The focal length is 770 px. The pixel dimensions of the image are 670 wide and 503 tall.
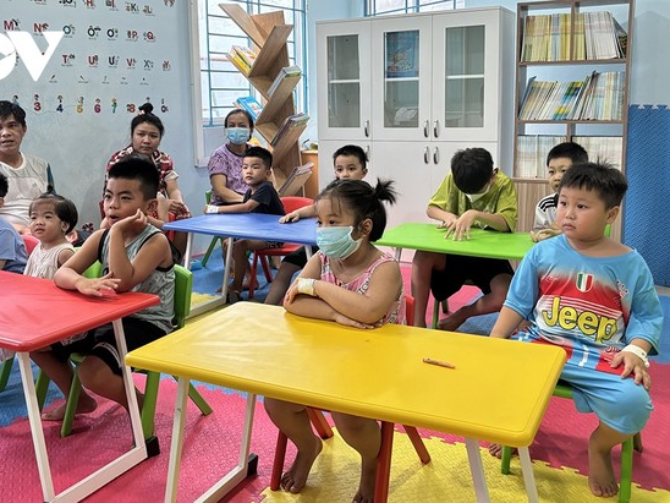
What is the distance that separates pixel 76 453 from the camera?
278 centimetres

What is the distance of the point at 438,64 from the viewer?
589 centimetres

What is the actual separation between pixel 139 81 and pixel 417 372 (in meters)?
4.56

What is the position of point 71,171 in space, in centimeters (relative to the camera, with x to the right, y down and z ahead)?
(-183, -55, 531)

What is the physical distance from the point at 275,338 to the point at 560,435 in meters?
1.41

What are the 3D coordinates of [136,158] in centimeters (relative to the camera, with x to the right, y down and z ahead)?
(-74, -35, 286)

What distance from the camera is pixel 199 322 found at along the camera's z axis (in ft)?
7.08

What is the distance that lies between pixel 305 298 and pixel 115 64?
12.8 ft

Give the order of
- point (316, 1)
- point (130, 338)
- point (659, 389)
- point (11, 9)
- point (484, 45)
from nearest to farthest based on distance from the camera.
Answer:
point (130, 338)
point (659, 389)
point (11, 9)
point (484, 45)
point (316, 1)

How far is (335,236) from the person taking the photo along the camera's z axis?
225cm

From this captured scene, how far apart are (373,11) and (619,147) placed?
3039 millimetres

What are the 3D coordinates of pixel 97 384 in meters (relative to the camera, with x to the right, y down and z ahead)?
(-0.82, 0.46, 2.65)

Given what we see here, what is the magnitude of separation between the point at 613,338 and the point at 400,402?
1049mm

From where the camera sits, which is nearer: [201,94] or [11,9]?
[11,9]

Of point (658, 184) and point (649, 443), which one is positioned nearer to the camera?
point (649, 443)

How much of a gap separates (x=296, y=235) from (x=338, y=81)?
2.92 meters

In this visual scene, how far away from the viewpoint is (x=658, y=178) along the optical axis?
551 centimetres

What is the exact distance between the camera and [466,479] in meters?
2.54

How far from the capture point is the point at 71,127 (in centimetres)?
526

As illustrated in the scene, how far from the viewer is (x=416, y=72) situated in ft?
19.7

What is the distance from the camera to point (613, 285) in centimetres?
235

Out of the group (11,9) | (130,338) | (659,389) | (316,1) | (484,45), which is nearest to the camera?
(130,338)
